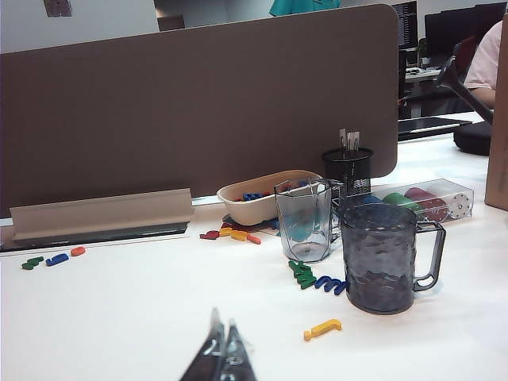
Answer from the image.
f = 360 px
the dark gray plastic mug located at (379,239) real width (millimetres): 103
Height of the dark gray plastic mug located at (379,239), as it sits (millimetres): 98
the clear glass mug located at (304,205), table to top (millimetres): 98
